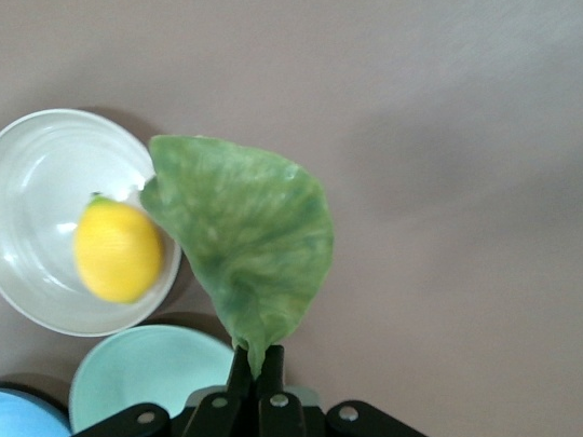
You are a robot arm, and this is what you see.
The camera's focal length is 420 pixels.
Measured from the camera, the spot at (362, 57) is 0.313 meters away.
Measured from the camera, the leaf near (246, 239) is 0.162 meters away.
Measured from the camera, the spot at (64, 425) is 0.396 meters away.
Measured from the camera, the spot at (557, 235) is 0.315 meters away.
